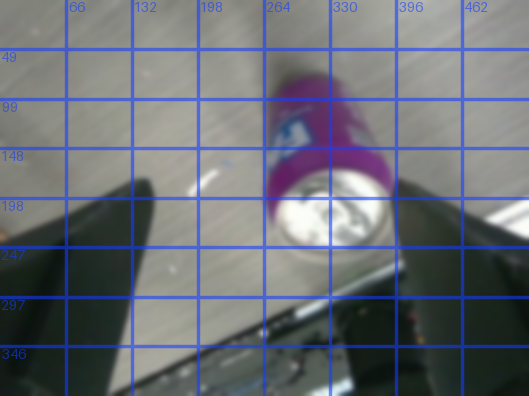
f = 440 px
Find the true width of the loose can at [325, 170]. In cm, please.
Roughly 6 centimeters
